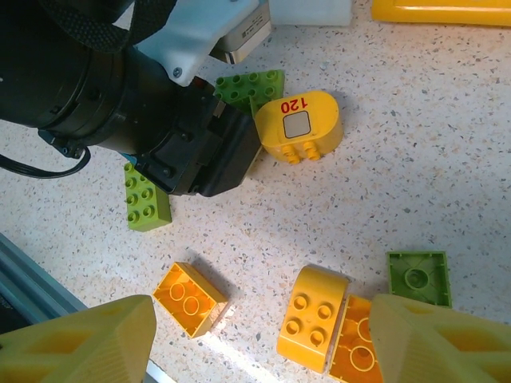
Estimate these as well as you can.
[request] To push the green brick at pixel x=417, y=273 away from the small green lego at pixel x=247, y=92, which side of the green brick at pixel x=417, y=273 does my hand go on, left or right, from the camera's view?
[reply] left
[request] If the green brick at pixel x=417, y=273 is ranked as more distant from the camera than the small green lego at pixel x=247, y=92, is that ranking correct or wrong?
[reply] wrong
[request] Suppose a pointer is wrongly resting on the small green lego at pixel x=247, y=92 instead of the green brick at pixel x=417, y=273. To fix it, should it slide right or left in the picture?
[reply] right
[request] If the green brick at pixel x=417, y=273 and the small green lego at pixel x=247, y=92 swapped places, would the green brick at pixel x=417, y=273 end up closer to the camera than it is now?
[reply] no
